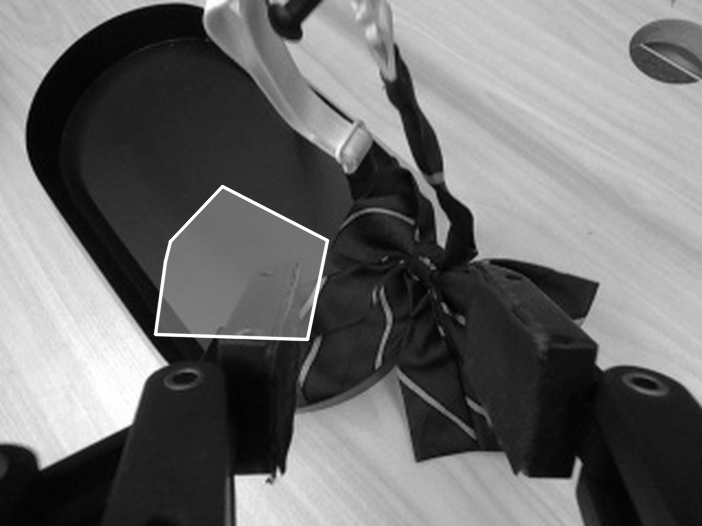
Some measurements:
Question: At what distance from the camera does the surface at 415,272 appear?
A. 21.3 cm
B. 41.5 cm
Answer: A

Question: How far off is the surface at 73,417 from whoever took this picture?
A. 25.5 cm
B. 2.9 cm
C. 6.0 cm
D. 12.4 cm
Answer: A

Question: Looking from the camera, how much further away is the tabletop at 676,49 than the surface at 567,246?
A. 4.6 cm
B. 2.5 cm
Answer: A

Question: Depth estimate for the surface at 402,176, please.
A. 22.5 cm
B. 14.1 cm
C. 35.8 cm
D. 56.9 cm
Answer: A

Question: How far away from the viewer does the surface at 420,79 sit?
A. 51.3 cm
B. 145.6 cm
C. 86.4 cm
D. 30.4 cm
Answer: D

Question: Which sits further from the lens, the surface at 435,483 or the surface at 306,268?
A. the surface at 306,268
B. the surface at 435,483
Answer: A

